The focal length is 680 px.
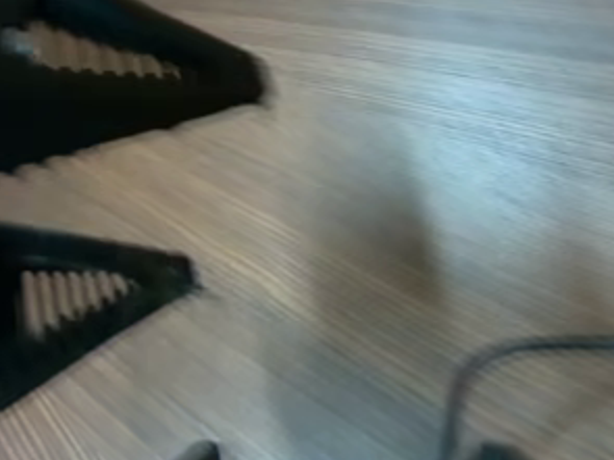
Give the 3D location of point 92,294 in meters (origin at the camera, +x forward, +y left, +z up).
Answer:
(0.235, 0.072, -0.022)

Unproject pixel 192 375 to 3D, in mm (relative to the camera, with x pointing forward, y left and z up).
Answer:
(335, 55, -71)

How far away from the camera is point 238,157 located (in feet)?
1.137

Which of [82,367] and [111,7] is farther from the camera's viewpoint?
[82,367]

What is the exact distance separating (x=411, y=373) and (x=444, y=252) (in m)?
0.048

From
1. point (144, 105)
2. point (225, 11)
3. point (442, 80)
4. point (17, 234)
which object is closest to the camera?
point (144, 105)

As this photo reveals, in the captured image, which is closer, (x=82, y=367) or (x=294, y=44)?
(x=294, y=44)

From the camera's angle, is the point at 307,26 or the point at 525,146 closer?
the point at 525,146

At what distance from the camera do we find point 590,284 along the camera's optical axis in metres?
0.222

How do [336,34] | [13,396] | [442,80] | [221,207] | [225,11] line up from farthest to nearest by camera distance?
[225,11] → [221,207] → [336,34] → [442,80] → [13,396]

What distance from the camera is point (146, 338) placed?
363 mm

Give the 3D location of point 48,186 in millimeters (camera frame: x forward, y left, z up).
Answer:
(458, 169, 29)

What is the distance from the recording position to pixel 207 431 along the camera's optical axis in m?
0.321

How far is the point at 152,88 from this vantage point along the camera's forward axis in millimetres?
154

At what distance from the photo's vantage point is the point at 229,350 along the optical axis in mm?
322

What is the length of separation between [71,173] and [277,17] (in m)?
0.179

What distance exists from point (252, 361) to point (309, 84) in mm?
133

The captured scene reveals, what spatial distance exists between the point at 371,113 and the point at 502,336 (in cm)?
11.5

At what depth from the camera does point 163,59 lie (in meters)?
0.170

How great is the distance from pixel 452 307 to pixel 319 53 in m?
0.144

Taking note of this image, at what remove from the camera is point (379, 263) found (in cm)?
27.8

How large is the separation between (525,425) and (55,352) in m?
0.157

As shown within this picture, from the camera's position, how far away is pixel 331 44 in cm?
32.2
